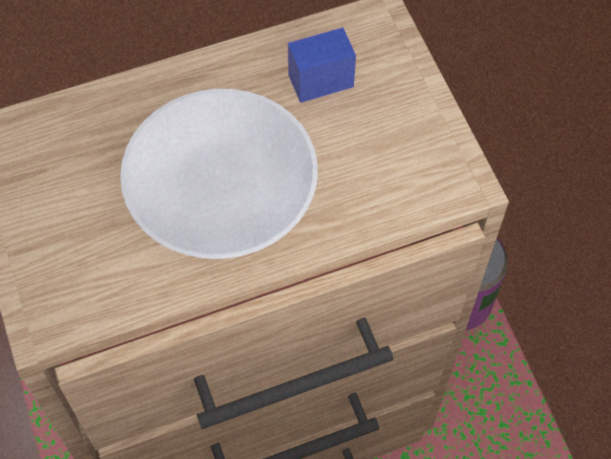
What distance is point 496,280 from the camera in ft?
3.70

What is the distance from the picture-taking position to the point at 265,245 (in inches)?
27.26

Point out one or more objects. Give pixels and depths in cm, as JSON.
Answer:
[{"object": "block", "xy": [321, 64], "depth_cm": 74.2}]

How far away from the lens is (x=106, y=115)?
0.77 m

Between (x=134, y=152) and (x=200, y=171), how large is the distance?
1.79 inches

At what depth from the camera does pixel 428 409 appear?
3.463ft

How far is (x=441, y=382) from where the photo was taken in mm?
1035

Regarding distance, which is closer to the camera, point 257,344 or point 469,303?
point 257,344

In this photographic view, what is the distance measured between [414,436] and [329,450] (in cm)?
11.2

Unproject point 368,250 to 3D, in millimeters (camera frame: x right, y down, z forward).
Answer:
(40, 13, 721)

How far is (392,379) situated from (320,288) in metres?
0.24

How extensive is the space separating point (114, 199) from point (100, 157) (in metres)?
0.03

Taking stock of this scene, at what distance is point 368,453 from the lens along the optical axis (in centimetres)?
111.4

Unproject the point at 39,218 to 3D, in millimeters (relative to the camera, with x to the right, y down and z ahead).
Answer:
(-174, -7, 730)

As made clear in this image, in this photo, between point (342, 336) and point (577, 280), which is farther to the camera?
point (577, 280)

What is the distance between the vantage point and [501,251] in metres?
1.14

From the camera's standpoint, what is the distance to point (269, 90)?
2.550 ft

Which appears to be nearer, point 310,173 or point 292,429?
point 310,173
